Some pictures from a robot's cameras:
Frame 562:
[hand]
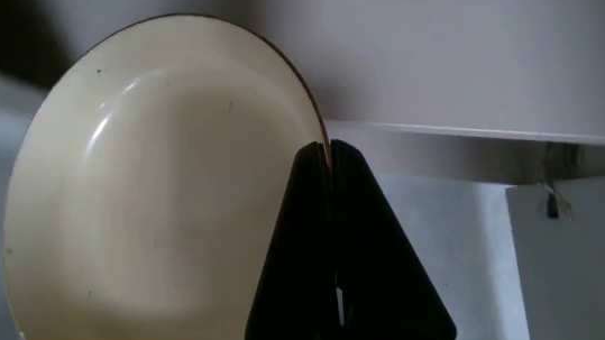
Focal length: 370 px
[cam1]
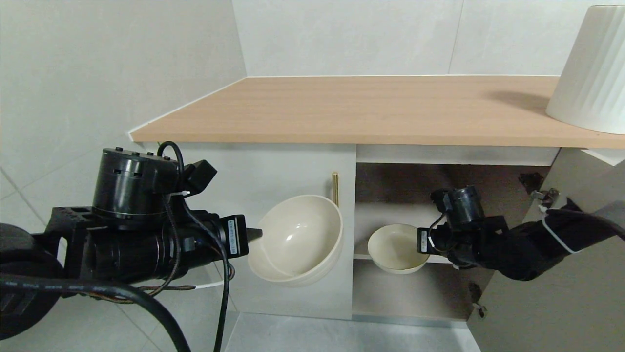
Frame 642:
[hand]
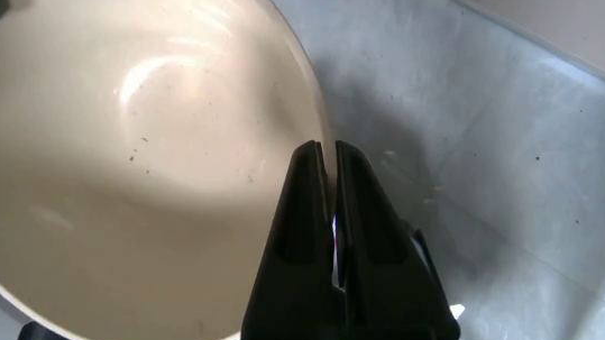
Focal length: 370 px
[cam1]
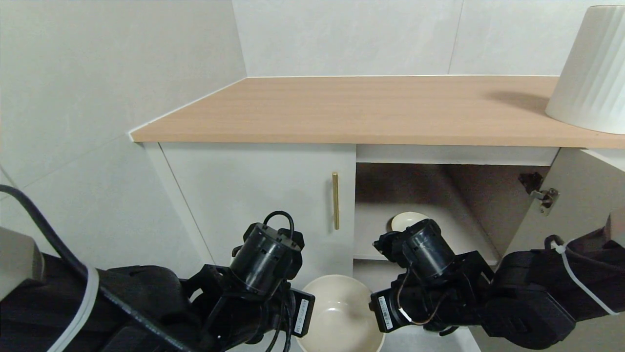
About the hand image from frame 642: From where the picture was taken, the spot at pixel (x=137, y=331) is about 0.15 metres away.
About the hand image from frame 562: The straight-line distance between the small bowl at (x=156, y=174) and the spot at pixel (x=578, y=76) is 0.25 metres.
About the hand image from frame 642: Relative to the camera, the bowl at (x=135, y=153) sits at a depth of 0.19 metres.
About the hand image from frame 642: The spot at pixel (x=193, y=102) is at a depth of 0.17 metres.
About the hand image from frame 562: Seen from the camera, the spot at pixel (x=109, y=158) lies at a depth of 0.18 metres.
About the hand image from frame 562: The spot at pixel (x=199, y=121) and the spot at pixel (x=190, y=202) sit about 0.04 metres from each other.
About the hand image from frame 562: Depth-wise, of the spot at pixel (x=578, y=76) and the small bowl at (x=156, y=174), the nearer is the small bowl at (x=156, y=174).
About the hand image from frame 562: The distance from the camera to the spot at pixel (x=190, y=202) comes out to 0.17 metres.
